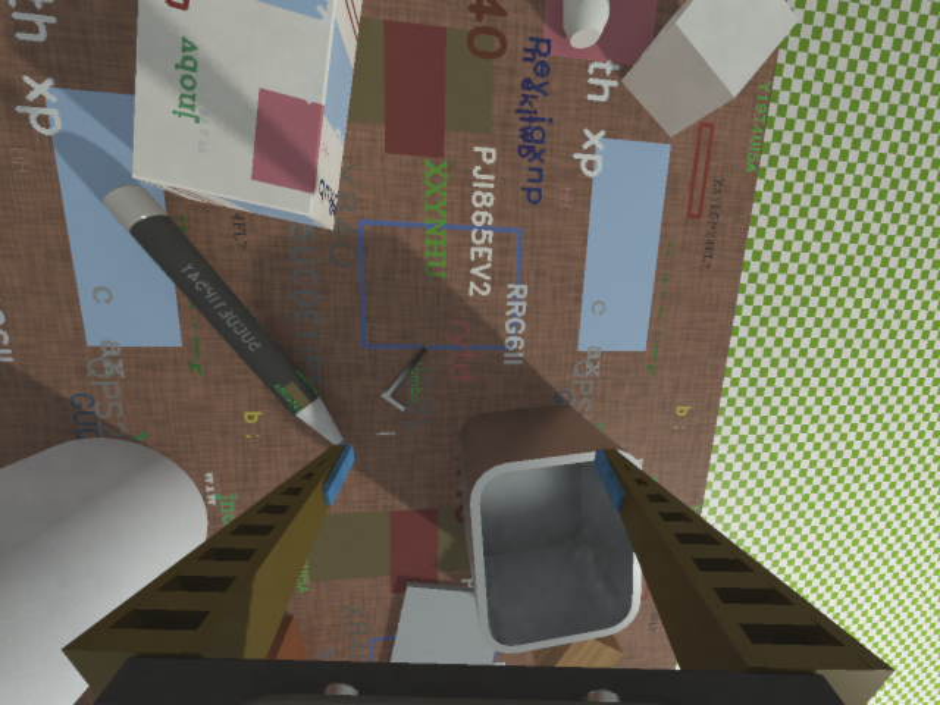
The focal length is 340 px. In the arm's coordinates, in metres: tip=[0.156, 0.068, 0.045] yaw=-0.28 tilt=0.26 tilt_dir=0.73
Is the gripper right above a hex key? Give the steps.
Hex key: pixel (403, 378)
Where the gripper would land: (454, 385)
Gap right in the picture ≈ -0.027 m
Gap up in the picture ≈ 0.006 m
Picture right, in the arm's axes = (cos(yaw), sin(yaw)) = (cos(-0.28), sin(-0.28)) = (0.961, -0.276)
Picture up, in the arm's axes = (-sin(yaw), cos(yaw)) = (0.276, 0.961)
Move = gap right * picture right + gap up * picture up = -0.027 * (0.961, -0.276) + 0.006 * (0.276, 0.961) = (-0.024, 0.013) m
Goal = tip + move = (0.156, 0.068) + (-0.024, 0.013) = (0.132, 0.081) m
Length of the move = sqrt((-0.024)^2 + 0.013^2) = 0.027 m
Lined up (within 0.02 m)? 0.027 >= 0.02, so no
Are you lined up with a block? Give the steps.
Block: pixel (705, 58)
Where the gripper would land: (454, 385)
Gap right in the picture ≈ 0.096 m
Gap up in the picture ≈ 0.140 m
Picture right, in the arm's axes = (cos(yaw), sin(yaw)) = (cos(-0.28), sin(-0.28)) = (0.961, -0.276)
Picture up, in the arm's axes = (-sin(yaw), cos(yaw)) = (0.276, 0.961)
Move = gap right * picture right + gap up * picture up = 0.096 * (0.961, -0.276) + 0.140 * (0.276, 0.961) = (0.131, 0.108) m
Goal = tip + move = (0.156, 0.068) + (0.131, 0.108) = (0.287, 0.176) m
Length of the move = sqrt(0.131^2 + 0.108^2) = 0.170 m
Lined up (within 0.02 m)? 0.170 >= 0.02, so no
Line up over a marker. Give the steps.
Marker: pixel (219, 304)
Where the gripper would land: (454, 385)
Gap right in the picture ≈ -0.104 m
Gap up in the picture ≈ 0.043 m
Picture right, in the arm's axes = (cos(yaw), sin(yaw)) = (cos(-0.28), sin(-0.28)) = (0.961, -0.276)
Picture up, in the arm's axes = (-sin(yaw), cos(yaw)) = (0.276, 0.961)
Move = gap right * picture right + gap up * picture up = -0.104 * (0.961, -0.276) + 0.043 * (0.276, 0.961) = (-0.088, 0.070) m
Goal = tip + move = (0.156, 0.068) + (-0.088, 0.070) = (0.068, 0.138) m
Length of the move = sqrt((-0.088)^2 + 0.070^2) = 0.112 m
Already lined up (within 0.02 m)? 0.112 >= 0.02, so no
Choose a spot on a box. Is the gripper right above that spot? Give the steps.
Box: pixel (246, 102)
Where the gripper would land: (454, 385)
Gap right in the picture ≈ -0.077 m
Gap up in the picture ≈ 0.116 m
Picture right, in the arm's axes = (cos(yaw), sin(yaw)) = (cos(-0.28), sin(-0.28)) = (0.961, -0.276)
Picture up, in the arm's axes = (-sin(yaw), cos(yaw)) = (0.276, 0.961)
Move = gap right * picture right + gap up * picture up = -0.077 * (0.961, -0.276) + 0.116 * (0.276, 0.961) = (-0.042, 0.133) m
Goal = tip + move = (0.156, 0.068) + (-0.042, 0.133) = (0.114, 0.201) m
Length of the move = sqrt((-0.042)^2 + 0.133^2) = 0.139 m
Lined up (within 0.02 m)? 0.139 >= 0.02, so no
